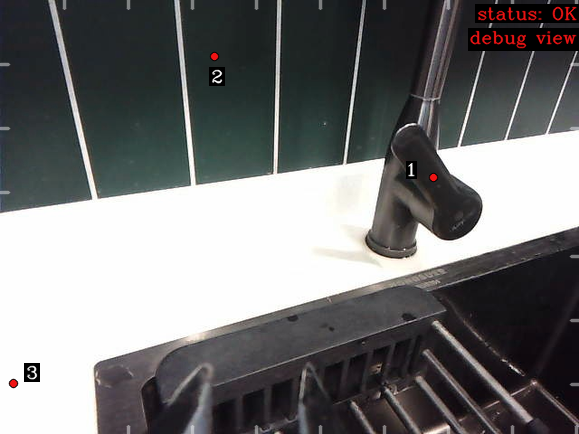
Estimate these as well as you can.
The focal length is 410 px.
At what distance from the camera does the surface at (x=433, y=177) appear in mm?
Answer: About 272 millimetres
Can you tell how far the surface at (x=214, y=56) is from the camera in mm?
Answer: About 312 millimetres
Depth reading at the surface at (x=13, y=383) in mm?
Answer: About 244 millimetres
